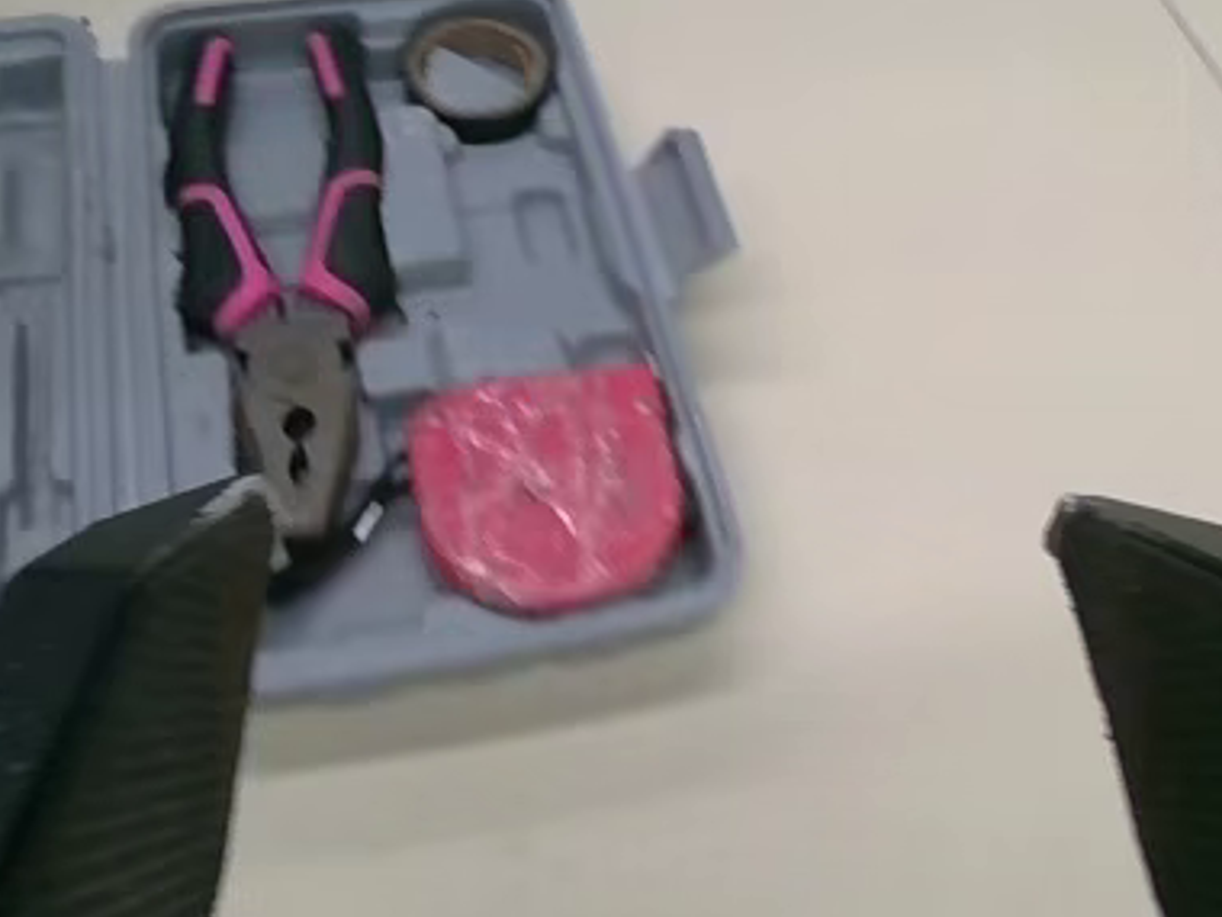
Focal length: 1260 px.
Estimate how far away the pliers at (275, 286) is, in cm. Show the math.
Actual size ≈ 5.0 cm
Edges: (179, 297), (393, 274)
Apparent size = sqrt((393 - 179)^2 + (297 - 274)^2) = 215 px
Distance = focal length * actual size / apparent size = 1260 * 5.0 / 215 = 29.3 cm
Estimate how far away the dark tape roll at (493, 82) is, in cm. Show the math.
Actual size ≈ 4.1 cm
Edges: (404, 60), (547, 96)
Apparent size = sqrt((547 - 404)^2 + (96 - 60)^2) = 147 px
Distance = focal length * actual size / apparent size = 1260 * 4.1 / 147 = 35.1 cm
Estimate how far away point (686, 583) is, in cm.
26.6
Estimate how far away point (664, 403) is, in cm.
28.5
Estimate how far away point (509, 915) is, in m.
0.241
